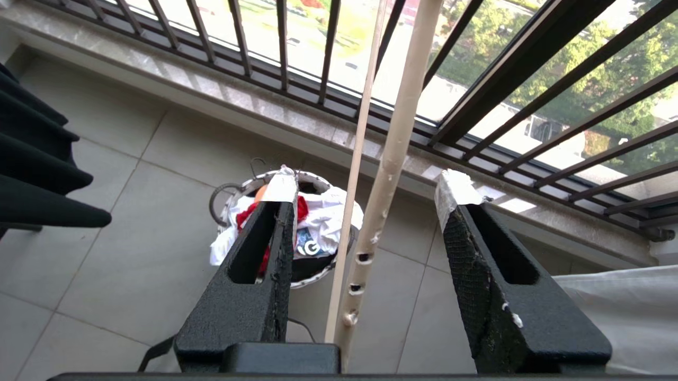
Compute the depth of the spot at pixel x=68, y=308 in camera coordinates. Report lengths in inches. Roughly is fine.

I'd estimate 48 inches.

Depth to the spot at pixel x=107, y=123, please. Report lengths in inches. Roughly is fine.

Depth: 53 inches.

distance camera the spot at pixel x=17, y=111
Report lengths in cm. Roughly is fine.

About 64 centimeters from the camera.

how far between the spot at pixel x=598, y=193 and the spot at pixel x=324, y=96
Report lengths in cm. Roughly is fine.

Somewhere around 87 centimeters.

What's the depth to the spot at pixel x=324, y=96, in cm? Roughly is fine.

Approximately 106 centimeters.

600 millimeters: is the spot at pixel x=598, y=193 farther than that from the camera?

Yes.

